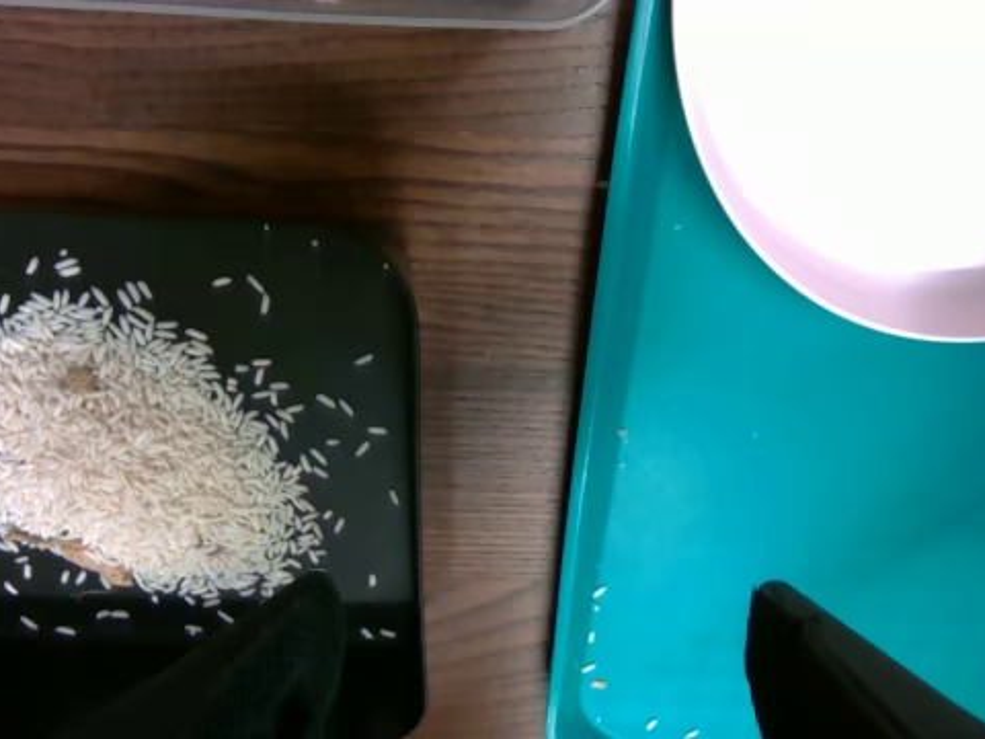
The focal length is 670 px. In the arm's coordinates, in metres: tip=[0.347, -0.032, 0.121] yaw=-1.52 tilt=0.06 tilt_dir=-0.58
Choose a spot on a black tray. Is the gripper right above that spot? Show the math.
Black tray: at (1, 680)
Spot straight below the gripper: (532, 318)
Offset right in the picture ~ -0.196 m
Offset up in the picture ~ -0.135 m
Picture right, in the arm's axes = (cos(yaw), sin(yaw)) = (cos(-1.52), sin(-1.52)) = (0.051, -0.999)
Picture up, in the arm's axes = (-sin(yaw), cos(yaw)) = (0.999, 0.051)
Move = offset right * picture right + offset up * picture up = -0.196 * (0.051, -0.999) + (-0.135) * (0.999, 0.051) = (-0.145, 0.189) m
Target = tip + move = (0.347, -0.032) + (-0.145, 0.189) = (0.202, 0.157) m
Length of the move = sqrt((-0.145)**2 + 0.189**2) = 0.238 m
Lined up (within 0.02 m)? 0.238 >= 0.02, so no
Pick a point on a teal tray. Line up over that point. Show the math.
Teal tray: at (836, 458)
Spot straight below the gripper: (532, 318)
Offset right in the picture ~ 0.108 m
Offset up in the picture ~ -0.052 m
Picture right, in the arm's axes = (cos(yaw), sin(yaw)) = (cos(-1.52), sin(-1.52)) = (0.051, -0.999)
Picture up, in the arm's axes = (-sin(yaw), cos(yaw)) = (0.999, 0.051)
Move = offset right * picture right + offset up * picture up = 0.108 * (0.051, -0.999) + (-0.052) * (0.999, 0.051) = (-0.046, -0.111) m
Target = tip + move = (0.347, -0.032) + (-0.046, -0.111) = (0.301, -0.143) m
Length of the move = sqrt((-0.046)**2 + (-0.111)**2) = 0.120 m
Already lined up (within 0.02 m)? 0.120 >= 0.02, so no
